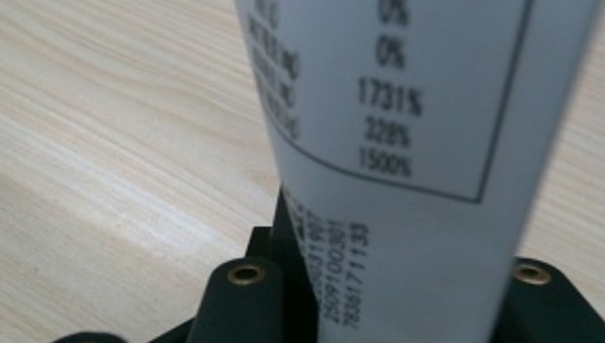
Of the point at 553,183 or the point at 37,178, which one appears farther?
the point at 553,183

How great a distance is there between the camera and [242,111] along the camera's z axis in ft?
0.745

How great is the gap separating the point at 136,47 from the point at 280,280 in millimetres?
211

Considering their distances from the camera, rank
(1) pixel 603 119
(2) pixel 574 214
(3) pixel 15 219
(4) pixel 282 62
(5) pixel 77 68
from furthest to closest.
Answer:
(1) pixel 603 119
(5) pixel 77 68
(2) pixel 574 214
(3) pixel 15 219
(4) pixel 282 62

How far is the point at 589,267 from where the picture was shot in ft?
0.628

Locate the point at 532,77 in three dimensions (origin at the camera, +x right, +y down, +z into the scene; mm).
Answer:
(20, -8, 38)

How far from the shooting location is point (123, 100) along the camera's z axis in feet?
0.727

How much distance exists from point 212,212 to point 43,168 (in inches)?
2.80

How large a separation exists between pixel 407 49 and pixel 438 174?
0.046 ft

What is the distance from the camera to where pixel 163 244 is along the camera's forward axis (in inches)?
6.88

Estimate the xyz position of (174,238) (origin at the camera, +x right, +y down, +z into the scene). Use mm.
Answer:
(-48, 25, 177)

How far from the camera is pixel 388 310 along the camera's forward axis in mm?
63

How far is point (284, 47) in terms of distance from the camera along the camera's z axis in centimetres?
4.4

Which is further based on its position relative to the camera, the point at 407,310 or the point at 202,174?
the point at 202,174

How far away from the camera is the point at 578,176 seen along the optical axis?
228 mm

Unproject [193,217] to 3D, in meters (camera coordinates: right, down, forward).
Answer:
(-0.043, 0.018, 0.184)

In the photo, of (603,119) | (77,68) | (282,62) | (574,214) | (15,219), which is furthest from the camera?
(603,119)

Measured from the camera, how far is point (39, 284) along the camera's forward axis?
0.160 meters

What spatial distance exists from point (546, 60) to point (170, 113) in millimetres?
201

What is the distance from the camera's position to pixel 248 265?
0.079 meters

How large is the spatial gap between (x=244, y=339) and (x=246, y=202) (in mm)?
131

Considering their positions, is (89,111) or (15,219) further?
(89,111)

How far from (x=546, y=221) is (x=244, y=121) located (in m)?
0.148
